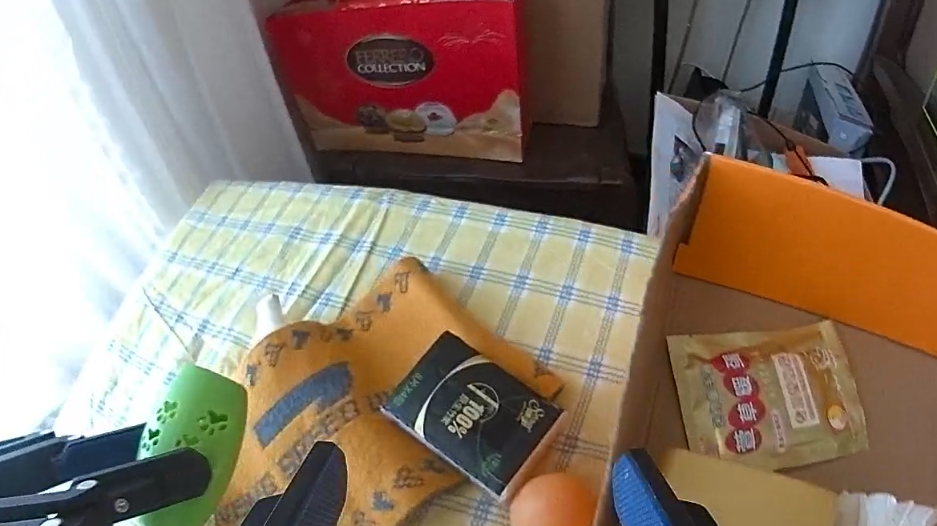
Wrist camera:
- camera depth of the dark carton: 218 millimeters.
- the dark carton width estimate: 70 millimeters.
- line length the orange ball @ column 553, row 511 to the open orange box @ column 836, row 247: 210 millimeters.
- depth at the orange ball: 196 millimeters.
